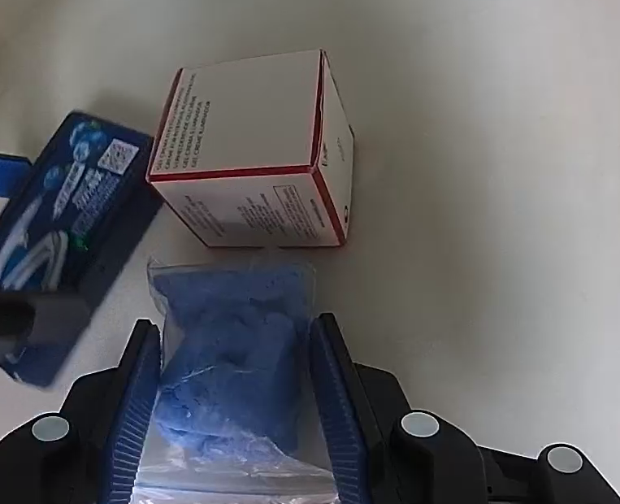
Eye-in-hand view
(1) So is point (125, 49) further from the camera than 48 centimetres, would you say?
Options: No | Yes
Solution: No
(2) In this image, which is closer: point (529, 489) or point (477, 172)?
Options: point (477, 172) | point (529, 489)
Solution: point (529, 489)
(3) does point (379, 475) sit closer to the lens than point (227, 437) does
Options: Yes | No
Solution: Yes
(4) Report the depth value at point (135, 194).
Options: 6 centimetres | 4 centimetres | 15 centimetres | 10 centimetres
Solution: 15 centimetres
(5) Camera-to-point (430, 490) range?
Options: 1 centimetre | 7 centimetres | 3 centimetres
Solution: 7 centimetres
